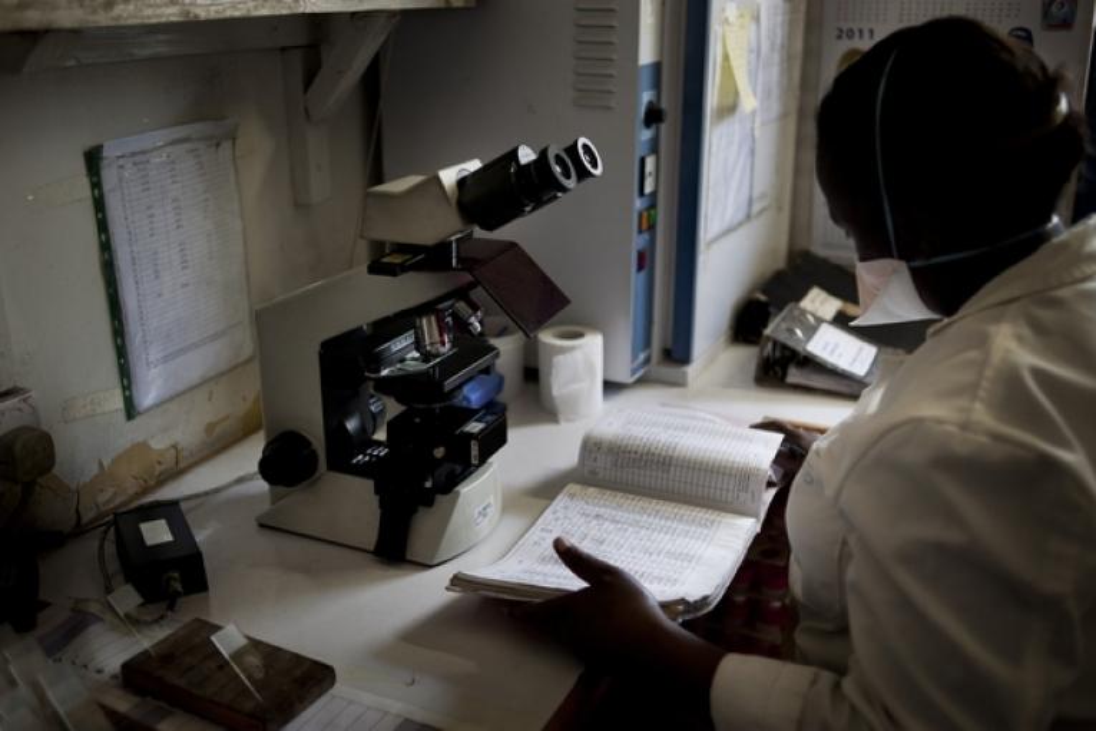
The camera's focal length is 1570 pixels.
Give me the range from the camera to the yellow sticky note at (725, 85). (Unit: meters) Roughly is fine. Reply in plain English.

The estimated depth of the yellow sticky note at (725, 85) from the camera is 1.7 m.

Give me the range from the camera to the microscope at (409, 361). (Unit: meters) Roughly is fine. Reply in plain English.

The estimated depth of the microscope at (409, 361) from the camera is 1.4 m.

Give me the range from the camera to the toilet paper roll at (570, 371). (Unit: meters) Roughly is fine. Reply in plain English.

The estimated depth of the toilet paper roll at (570, 371) from the camera is 1.6 m.

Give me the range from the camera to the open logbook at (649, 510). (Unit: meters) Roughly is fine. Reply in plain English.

The estimated depth of the open logbook at (649, 510) from the camera is 1.4 m.

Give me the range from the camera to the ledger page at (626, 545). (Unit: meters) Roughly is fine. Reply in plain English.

The estimated depth of the ledger page at (626, 545) from the camera is 1.3 m.

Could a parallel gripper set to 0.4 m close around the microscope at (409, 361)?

yes

